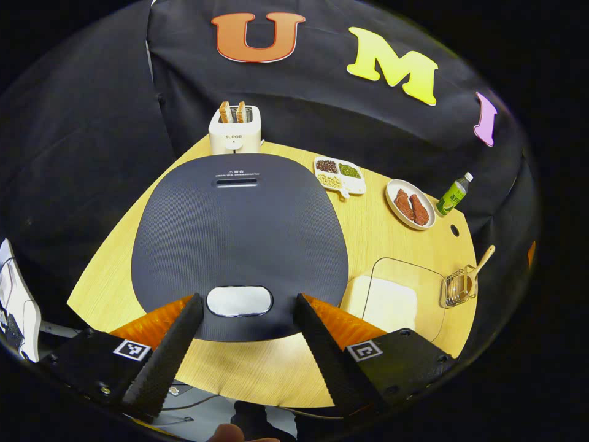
Taking depth into account, pixel (269, 97) and pixel (148, 118) are 474 mm apart.
Along the camera's viewing axis, pixel (135, 285) is 119 mm out.
The front-to-back separation from pixel (362, 336) back to pixel (148, 118) is 403 mm.
Pixel (388, 153) appears at a camera distance of 619 mm.
Taking pixel (177, 209) as the reference, pixel (269, 97) is farther away by 337 mm.
The z-distance from the camera to pixel (418, 198) is 558 mm.
